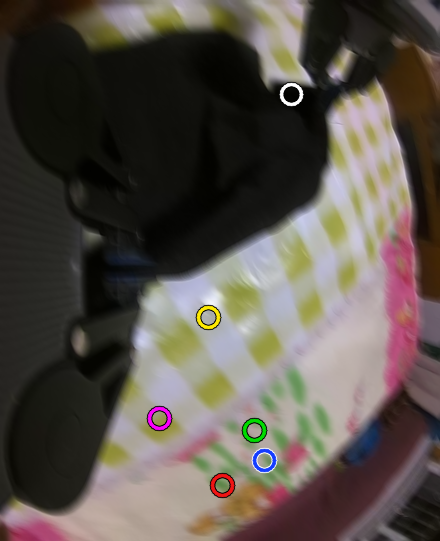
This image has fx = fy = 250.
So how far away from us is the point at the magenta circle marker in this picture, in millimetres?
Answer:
339 mm
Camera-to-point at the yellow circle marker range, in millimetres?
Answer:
351 mm
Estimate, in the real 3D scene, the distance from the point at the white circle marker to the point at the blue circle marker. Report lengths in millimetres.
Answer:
700 mm
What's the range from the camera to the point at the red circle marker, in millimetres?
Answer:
422 mm
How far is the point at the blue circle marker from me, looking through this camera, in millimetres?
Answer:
465 mm
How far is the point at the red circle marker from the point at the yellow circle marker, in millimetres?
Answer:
433 mm
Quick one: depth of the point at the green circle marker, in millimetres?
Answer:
427 mm
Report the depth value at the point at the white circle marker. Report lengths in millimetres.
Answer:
243 mm
